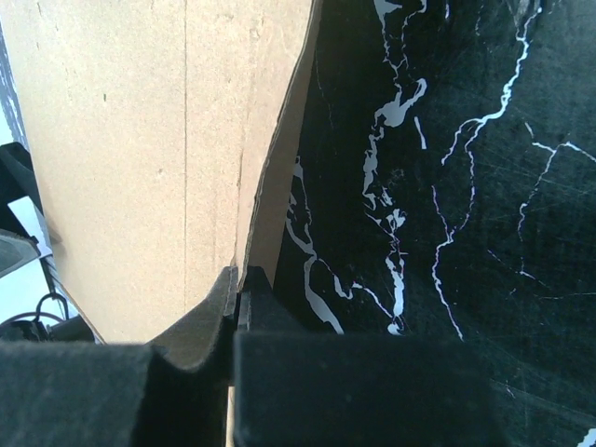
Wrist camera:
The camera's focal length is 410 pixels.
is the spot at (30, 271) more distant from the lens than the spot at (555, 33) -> yes
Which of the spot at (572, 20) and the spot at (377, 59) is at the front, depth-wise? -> the spot at (572, 20)
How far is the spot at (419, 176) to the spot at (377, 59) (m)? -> 0.04 m
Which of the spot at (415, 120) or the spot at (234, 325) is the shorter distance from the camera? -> the spot at (234, 325)
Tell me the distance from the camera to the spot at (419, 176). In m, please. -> 0.15 m
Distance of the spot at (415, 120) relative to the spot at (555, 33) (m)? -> 0.04 m
